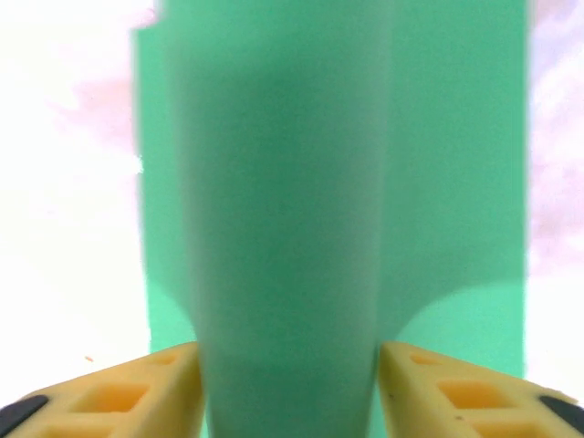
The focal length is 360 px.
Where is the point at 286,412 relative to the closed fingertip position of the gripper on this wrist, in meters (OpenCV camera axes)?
(-0.002, 0.005, -0.017)

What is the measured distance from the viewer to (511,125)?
10.1cm

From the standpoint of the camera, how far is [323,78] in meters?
0.065

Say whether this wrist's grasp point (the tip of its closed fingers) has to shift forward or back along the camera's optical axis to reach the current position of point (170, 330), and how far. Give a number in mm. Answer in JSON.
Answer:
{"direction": "forward", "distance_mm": 18}

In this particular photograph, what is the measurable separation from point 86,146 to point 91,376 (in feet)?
0.227

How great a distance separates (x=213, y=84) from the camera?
6.7 cm

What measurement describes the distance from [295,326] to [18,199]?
0.332ft

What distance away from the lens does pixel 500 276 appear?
4.33 inches

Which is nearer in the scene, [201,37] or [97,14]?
[201,37]

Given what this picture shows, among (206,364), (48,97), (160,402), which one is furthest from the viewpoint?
(48,97)

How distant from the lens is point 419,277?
105 millimetres

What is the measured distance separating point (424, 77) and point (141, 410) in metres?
0.099

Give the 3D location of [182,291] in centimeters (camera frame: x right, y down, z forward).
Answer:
(-3.3, 2.1, 10.9)

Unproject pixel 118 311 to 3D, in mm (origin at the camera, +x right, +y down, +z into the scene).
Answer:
(-60, 31, 123)

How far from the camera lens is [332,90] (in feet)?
0.219

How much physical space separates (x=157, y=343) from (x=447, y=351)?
0.299 ft

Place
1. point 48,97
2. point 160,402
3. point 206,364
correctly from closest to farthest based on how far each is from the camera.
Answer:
1. point 160,402
2. point 206,364
3. point 48,97

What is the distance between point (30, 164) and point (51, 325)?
0.185 ft

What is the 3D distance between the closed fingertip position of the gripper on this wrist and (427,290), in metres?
0.044

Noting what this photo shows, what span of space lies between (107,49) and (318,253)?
8.5cm

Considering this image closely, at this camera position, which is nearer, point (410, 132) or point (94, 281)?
point (410, 132)

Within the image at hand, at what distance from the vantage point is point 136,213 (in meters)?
0.113

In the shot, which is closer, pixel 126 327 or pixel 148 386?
pixel 148 386

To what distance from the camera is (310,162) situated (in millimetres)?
68

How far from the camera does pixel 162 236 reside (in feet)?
0.351

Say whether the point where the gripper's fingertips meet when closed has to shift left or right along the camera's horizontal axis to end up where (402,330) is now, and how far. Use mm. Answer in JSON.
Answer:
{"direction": "right", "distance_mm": 33}

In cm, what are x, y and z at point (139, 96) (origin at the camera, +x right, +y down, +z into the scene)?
(-4.4, -3.6, 10.1)
